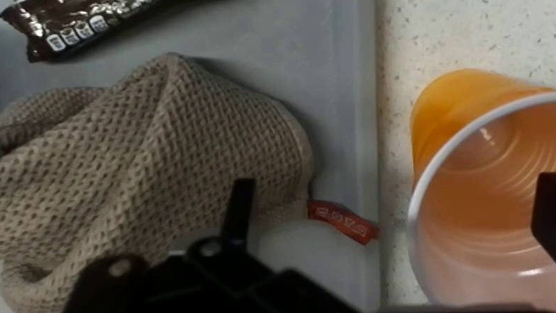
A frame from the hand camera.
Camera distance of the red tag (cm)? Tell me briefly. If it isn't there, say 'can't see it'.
It's about 28 centimeters away.

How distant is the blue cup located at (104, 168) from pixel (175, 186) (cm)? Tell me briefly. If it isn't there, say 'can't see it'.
can't see it

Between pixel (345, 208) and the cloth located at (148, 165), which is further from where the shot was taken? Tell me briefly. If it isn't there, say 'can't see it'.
Pixel (345, 208) is further.

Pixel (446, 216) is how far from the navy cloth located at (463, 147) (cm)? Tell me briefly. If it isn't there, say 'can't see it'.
can't see it

